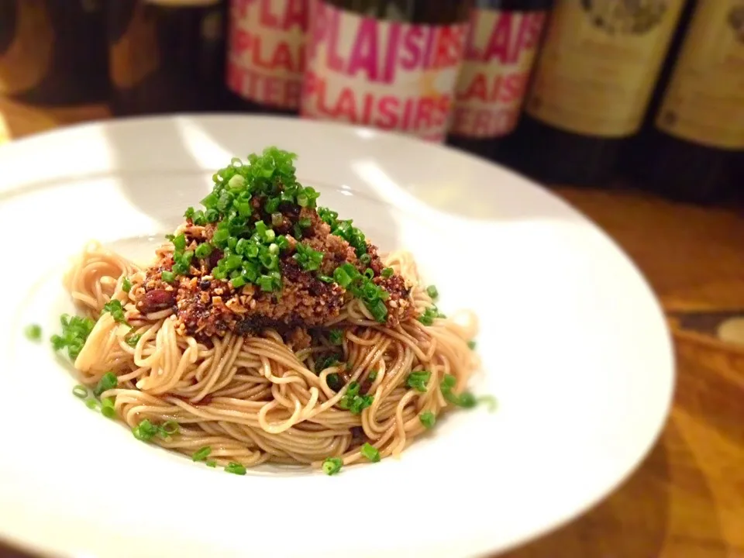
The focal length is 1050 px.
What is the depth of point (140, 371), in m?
0.39
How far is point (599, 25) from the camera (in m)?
0.57
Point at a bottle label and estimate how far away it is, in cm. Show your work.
Pixel: (496, 71)
Edges: (474, 136), (514, 12)
Span in pixels = √((514 − 474)² + (136 − 12)²) = 130 px
Real span ≈ 7.2 cm
Distance = focal length × real span / span in pixels = 1050 × 7.2 / 130 = 58.2 cm
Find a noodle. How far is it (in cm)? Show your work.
Pixel: (266, 331)
Edges: (74, 300), (477, 362)
Span in pixels = √((477 − 74)² + (362 − 300)²) = 408 px
Real span ≈ 15.1 cm
Distance = focal length × real span / span in pixels = 1050 × 15.1 / 408 = 38.9 cm
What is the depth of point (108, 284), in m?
0.40
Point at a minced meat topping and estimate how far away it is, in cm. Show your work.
Pixel: (267, 259)
Edges: (160, 256), (402, 277)
Span in pixels = √((402 − 160)² + (277 − 256)²) = 243 px
Real span ≈ 8.7 cm
Distance = focal length × real span / span in pixels = 1050 × 8.7 / 243 = 37.6 cm
